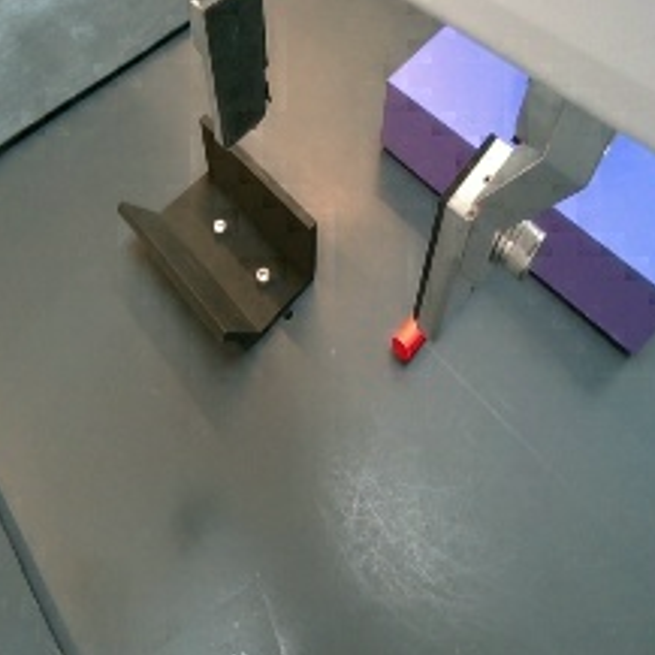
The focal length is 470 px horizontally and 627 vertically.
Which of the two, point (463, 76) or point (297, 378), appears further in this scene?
point (463, 76)

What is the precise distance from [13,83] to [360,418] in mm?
372

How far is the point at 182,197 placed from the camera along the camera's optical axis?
1.230ft

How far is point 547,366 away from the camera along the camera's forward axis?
1.097 ft

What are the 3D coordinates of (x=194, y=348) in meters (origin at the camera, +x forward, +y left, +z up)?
(0.328, 0.094, -0.011)

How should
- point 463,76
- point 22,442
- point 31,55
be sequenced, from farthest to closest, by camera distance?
1. point 31,55
2. point 463,76
3. point 22,442

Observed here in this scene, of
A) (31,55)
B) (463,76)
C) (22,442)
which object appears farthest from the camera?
(31,55)

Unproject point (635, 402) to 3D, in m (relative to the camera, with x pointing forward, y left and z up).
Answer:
(0.326, -0.206, -0.038)

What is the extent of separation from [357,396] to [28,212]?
29.1 cm

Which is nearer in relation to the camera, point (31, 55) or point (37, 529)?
point (37, 529)

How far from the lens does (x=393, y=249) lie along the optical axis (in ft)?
1.217

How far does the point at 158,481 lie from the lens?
290 millimetres

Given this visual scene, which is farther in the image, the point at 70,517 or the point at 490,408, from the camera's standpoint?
the point at 490,408

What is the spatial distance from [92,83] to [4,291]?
17.8 centimetres

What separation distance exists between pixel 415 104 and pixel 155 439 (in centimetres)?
26.4

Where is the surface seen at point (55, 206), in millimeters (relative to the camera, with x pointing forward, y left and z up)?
(375, 225, 75)

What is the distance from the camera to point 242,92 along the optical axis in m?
0.167

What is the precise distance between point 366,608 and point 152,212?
261mm

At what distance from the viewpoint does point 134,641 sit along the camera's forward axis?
255 mm

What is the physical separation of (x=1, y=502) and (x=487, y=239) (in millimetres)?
309

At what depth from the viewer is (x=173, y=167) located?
39.7cm

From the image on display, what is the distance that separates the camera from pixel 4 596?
0.247 meters

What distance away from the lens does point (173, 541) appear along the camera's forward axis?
0.276 metres
